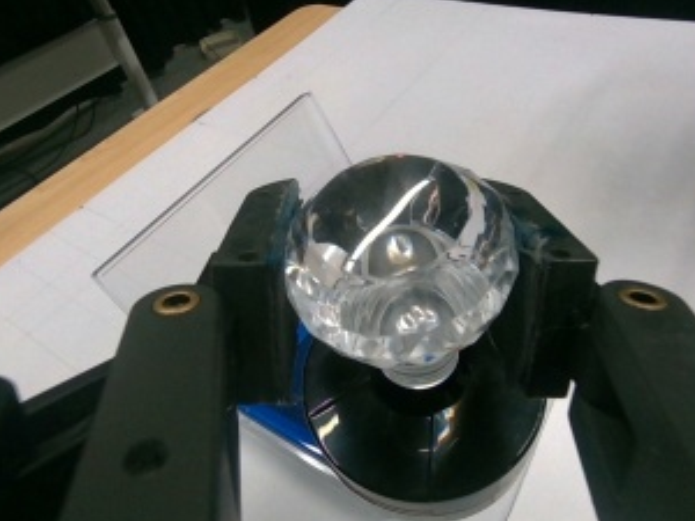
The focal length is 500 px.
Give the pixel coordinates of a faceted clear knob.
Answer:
(399,255)

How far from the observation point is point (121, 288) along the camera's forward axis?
19.9 centimetres

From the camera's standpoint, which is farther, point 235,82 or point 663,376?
point 235,82

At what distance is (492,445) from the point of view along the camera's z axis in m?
0.10

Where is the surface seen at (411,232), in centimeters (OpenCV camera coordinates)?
(1.2, -0.5, 9.4)

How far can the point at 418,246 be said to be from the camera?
92 millimetres

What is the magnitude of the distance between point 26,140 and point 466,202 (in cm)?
205.2

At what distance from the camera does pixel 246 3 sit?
1.37m

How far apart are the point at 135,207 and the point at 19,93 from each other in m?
1.44

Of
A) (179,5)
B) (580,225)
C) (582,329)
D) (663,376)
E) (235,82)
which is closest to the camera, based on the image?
(663,376)

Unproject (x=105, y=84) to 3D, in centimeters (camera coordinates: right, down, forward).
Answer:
(-82.2, -59.9, 170.4)

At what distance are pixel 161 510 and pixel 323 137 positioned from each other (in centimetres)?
23.8

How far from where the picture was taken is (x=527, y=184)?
1.043 feet

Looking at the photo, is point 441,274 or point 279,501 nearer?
point 441,274

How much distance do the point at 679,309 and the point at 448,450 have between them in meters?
0.05

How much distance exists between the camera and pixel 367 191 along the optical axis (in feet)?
0.32

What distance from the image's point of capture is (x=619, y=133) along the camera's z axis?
338 mm

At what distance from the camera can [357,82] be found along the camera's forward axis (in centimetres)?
43.9
